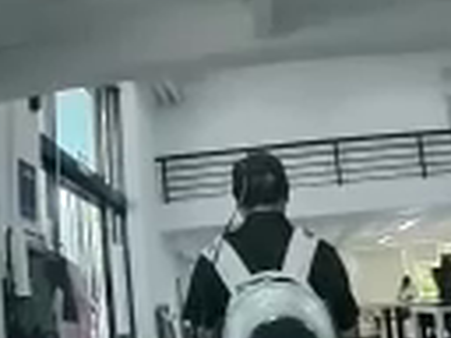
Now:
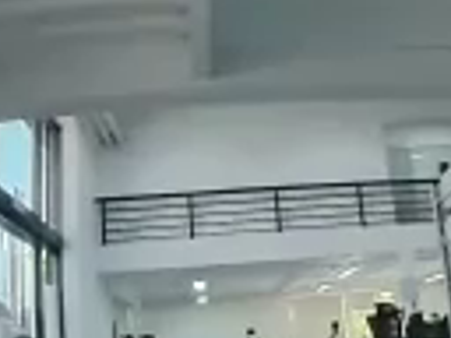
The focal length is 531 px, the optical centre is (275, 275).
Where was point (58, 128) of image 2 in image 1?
[116, 91]
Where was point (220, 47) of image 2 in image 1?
[281, 5]
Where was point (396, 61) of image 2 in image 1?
out of view
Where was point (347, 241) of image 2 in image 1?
[408, 192]
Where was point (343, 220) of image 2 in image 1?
[404, 170]
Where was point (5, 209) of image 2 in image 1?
[71, 173]
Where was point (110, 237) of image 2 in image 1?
[172, 195]
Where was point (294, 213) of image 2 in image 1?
[355, 165]
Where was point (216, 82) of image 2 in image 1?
[278, 40]
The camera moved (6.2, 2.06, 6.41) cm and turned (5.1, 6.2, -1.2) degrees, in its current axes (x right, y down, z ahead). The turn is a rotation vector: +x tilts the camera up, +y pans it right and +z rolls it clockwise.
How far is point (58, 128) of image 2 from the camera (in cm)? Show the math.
In image 1: (116, 91)
Lens distortion: too large to triangulate
Depth by eye ≈ 470.1 cm
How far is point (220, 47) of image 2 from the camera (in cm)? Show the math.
In image 1: (281, 5)
Lens distortion: too large to triangulate
Depth by eye ≈ 293.3 cm
